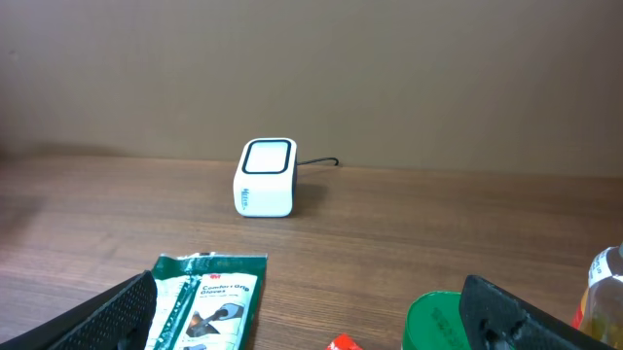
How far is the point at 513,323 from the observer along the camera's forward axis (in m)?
0.071

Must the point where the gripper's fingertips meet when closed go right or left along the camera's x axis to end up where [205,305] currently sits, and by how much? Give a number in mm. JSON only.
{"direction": "left", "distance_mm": 102}

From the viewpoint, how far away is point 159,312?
0.313m

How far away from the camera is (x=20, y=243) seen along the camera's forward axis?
0.456 meters

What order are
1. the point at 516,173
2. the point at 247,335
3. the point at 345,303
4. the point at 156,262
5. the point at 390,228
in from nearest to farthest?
1. the point at 247,335
2. the point at 345,303
3. the point at 156,262
4. the point at 390,228
5. the point at 516,173

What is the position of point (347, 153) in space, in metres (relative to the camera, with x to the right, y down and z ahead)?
(0.077, -0.042, 0.630)

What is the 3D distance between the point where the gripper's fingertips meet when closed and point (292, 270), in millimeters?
293

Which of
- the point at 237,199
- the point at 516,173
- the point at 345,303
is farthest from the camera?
the point at 516,173

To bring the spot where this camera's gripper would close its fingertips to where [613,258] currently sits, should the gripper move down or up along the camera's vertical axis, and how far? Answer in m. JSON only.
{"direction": "down", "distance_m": 0.020}

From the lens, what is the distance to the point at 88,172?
0.690 metres

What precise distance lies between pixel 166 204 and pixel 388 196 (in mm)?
374

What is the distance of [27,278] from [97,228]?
10.7 centimetres

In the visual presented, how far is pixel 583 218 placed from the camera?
43.5cm

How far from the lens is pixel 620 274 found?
0.193m

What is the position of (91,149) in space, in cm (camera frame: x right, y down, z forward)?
(-54.4, -6.3, 78.6)

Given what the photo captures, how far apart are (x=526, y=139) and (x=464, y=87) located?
0.142 meters

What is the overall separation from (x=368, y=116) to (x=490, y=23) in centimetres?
23.3

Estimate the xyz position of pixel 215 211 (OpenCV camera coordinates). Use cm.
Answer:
(-14.9, 6.0, 50.7)

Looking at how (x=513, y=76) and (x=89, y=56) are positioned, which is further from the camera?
(x=89, y=56)

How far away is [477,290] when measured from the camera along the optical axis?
86mm

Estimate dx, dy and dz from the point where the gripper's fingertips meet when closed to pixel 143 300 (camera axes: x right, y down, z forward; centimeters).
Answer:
(-4.6, 0.1, -0.7)

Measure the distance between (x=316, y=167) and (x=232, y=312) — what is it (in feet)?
1.239

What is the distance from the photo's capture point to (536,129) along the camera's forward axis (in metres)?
0.527

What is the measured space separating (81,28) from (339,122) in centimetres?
56.5

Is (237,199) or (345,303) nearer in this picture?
(345,303)

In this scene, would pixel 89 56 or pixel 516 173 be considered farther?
pixel 89 56

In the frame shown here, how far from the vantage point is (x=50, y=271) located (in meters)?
0.398
